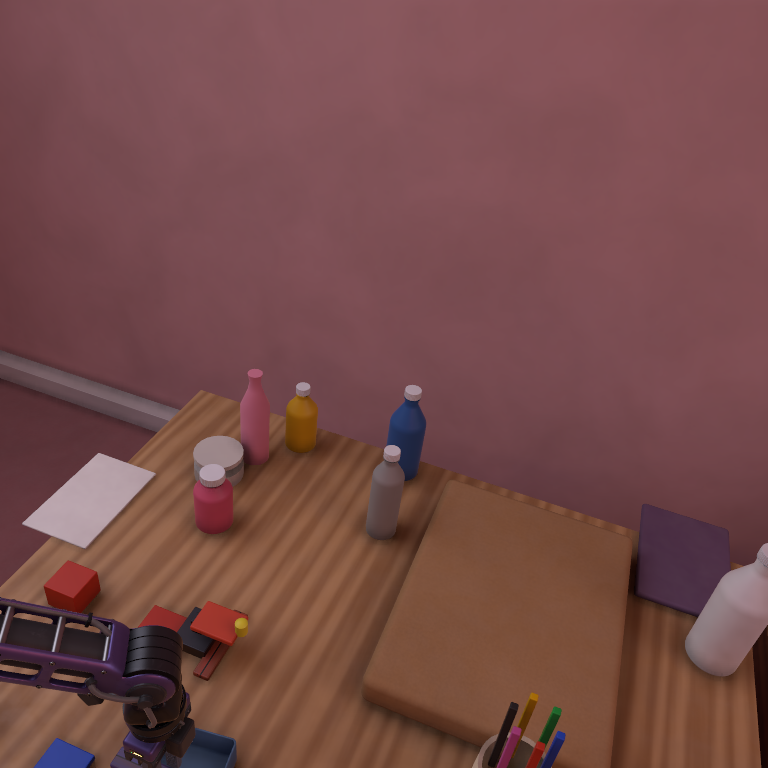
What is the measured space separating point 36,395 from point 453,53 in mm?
2041

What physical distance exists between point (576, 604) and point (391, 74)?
1.30 m

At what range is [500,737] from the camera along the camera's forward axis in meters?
0.89

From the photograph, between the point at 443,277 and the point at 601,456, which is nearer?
the point at 443,277

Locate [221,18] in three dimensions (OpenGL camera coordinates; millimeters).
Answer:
(-416, 936, -1835)

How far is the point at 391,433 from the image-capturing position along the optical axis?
1474 mm

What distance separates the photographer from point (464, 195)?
1862 mm

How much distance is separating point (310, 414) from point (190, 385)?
3.965 feet

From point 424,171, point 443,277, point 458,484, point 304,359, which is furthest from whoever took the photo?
point 304,359

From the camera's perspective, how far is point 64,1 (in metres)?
1.96

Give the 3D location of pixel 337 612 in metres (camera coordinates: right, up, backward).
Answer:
(-0.081, -0.399, -1.250)

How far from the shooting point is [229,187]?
2.09m

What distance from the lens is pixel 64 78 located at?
2.09 meters

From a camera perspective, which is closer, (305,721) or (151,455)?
(305,721)

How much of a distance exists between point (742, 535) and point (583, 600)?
44.25 inches

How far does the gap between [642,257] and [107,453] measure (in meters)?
1.90

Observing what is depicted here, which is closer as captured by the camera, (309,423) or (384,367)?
(309,423)

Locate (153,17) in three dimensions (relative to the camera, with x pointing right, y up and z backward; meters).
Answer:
(-0.610, 0.971, -1.897)

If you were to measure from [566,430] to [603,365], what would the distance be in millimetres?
253

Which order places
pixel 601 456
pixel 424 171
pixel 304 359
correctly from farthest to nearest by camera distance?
pixel 304 359 → pixel 601 456 → pixel 424 171

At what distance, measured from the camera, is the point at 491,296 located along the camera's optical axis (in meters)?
1.99

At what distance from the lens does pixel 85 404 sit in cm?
274.3

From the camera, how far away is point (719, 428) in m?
1.96
